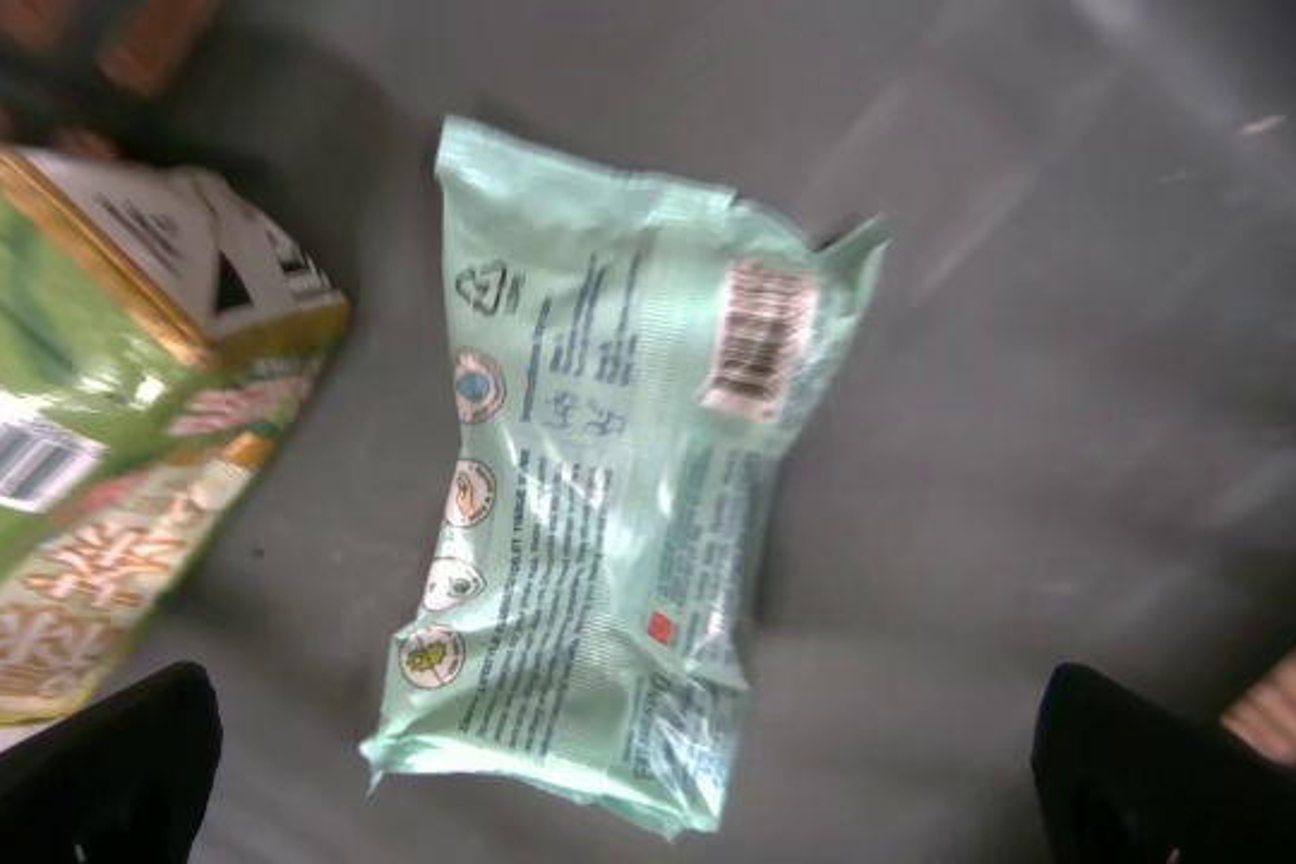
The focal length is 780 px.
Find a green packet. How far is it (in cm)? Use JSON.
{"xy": [654, 313], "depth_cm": 14.1}
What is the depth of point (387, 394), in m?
0.163
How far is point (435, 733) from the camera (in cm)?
14.5
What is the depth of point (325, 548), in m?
0.171
